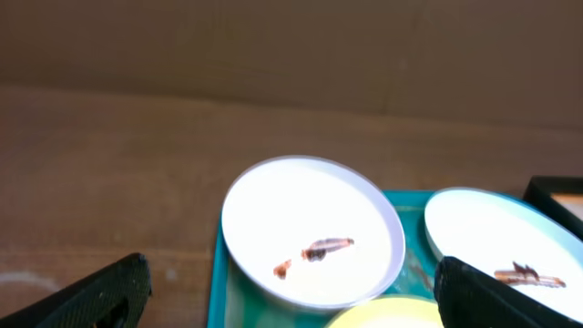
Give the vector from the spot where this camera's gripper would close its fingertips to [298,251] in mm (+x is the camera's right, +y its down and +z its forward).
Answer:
(6, 51, 195)

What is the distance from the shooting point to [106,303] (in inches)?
2.91

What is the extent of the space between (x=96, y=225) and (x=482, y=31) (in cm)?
70.1

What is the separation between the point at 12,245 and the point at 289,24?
481mm

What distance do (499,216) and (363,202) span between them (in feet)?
0.627

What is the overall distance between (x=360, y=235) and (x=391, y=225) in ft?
0.113

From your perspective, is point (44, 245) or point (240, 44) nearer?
point (44, 245)

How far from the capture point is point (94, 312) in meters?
0.070

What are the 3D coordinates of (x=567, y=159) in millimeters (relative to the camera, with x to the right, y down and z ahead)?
(530, -10, 567)

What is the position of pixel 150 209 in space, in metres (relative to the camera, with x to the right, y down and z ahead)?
(-0.157, 0.049, 0.324)

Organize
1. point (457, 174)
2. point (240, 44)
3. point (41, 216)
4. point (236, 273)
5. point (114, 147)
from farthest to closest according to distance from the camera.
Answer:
1. point (240, 44)
2. point (457, 174)
3. point (114, 147)
4. point (41, 216)
5. point (236, 273)

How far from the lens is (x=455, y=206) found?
1.239 ft

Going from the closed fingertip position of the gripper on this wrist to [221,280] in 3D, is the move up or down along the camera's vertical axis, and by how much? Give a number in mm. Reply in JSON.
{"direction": "down", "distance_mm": 65}

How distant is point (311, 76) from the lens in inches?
22.90

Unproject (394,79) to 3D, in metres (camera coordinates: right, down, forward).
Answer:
(0.208, -0.175, 0.605)

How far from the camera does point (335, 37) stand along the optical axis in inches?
21.44

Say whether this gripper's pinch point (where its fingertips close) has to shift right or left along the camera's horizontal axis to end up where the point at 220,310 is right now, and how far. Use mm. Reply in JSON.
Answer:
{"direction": "left", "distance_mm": 56}

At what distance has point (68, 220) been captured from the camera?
297mm

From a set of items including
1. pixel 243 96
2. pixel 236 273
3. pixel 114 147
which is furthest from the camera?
pixel 243 96

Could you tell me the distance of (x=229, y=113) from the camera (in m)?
0.547

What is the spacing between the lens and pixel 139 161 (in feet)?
1.283

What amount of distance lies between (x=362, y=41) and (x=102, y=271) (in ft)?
1.872

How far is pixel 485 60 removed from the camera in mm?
600

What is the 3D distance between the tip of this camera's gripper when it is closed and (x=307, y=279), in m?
0.184

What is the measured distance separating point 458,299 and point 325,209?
26.0 centimetres

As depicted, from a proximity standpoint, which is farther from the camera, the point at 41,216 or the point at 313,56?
the point at 313,56
